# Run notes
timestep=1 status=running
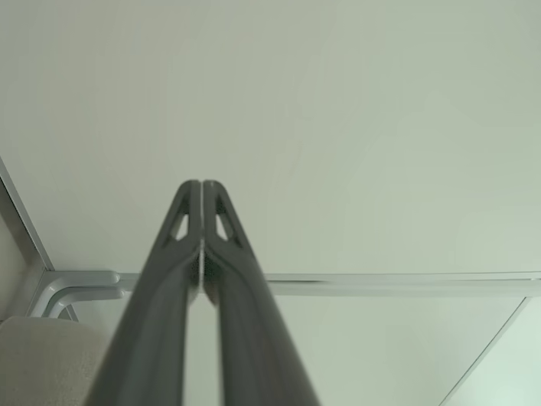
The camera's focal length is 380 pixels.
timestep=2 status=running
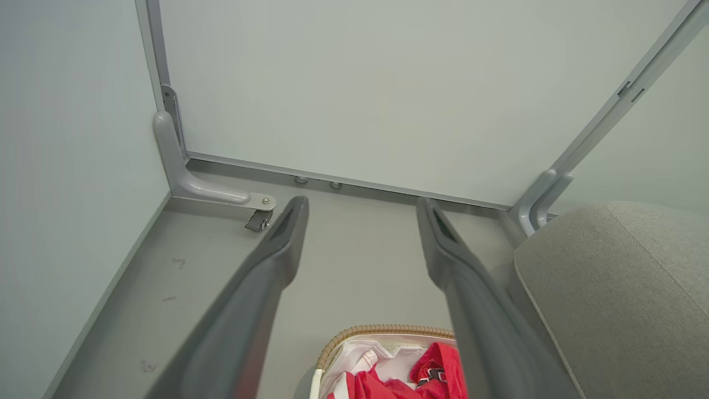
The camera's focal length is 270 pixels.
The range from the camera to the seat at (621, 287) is 15.6 inches.
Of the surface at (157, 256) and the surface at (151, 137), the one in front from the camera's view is the surface at (151, 137).
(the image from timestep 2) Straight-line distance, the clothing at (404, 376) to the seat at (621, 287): 14.2 inches.
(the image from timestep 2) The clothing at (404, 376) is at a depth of 16.6 inches.
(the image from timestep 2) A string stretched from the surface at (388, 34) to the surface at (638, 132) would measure 28.1 inches.
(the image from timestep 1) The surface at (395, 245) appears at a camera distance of 33.1 inches.
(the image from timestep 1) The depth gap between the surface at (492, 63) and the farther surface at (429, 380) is 26.4 inches.
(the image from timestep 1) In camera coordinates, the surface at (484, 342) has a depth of 44.0 inches.
